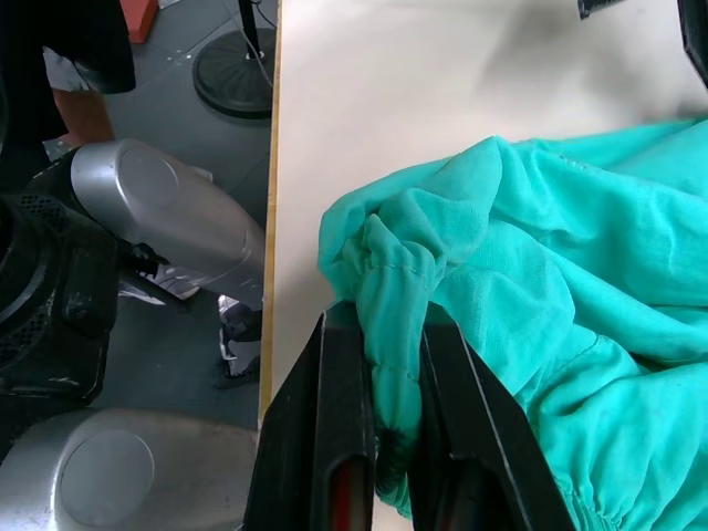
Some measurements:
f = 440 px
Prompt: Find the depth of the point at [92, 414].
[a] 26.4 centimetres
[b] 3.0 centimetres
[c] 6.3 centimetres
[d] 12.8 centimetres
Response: [a] 26.4 centimetres

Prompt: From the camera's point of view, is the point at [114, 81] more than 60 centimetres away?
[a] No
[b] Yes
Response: [b] Yes

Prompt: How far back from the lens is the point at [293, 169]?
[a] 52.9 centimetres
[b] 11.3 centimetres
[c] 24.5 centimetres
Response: [c] 24.5 centimetres

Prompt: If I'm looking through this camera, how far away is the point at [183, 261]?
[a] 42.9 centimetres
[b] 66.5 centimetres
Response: [a] 42.9 centimetres

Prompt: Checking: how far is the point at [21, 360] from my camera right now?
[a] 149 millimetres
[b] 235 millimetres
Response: [b] 235 millimetres

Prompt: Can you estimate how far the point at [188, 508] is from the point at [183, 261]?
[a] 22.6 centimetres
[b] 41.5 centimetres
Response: [a] 22.6 centimetres

